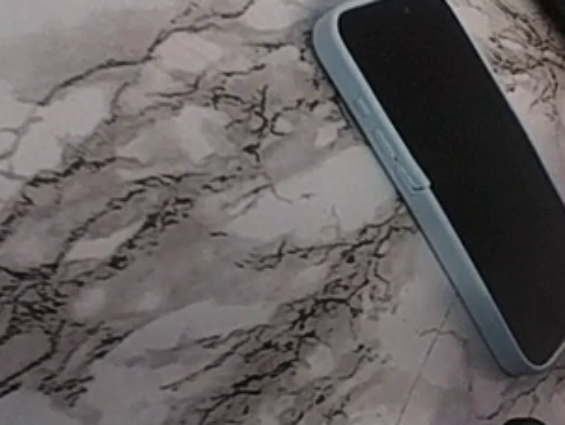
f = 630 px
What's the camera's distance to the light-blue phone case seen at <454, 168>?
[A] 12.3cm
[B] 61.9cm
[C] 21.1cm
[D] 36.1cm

[C] 21.1cm

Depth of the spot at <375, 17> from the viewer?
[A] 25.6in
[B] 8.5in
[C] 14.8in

[B] 8.5in

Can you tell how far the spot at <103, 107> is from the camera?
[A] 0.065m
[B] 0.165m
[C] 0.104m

[B] 0.165m

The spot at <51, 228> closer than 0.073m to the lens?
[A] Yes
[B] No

[B] No

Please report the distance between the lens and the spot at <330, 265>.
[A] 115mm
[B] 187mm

[B] 187mm

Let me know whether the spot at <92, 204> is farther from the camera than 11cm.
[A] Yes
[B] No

[A] Yes

